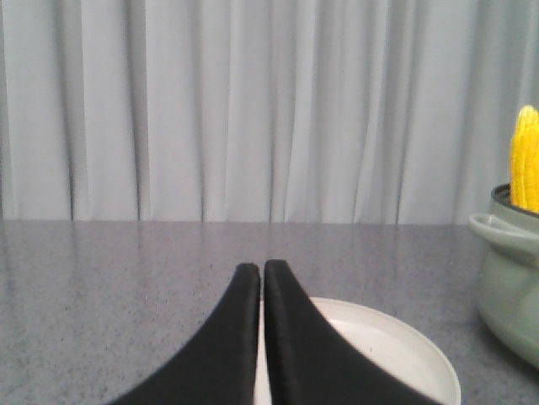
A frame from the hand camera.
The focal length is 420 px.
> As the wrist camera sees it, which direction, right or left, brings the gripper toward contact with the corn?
right
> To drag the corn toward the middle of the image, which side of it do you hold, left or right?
left
